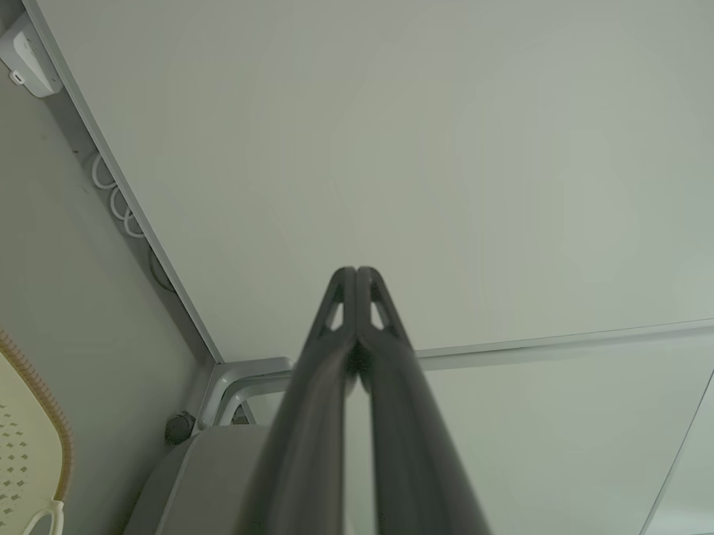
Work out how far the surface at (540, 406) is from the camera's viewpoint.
Around 97.6cm.
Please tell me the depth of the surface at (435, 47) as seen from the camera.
Around 52.2cm.
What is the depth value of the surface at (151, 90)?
Around 56.6cm.
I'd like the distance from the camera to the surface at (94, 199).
Around 68.3cm.
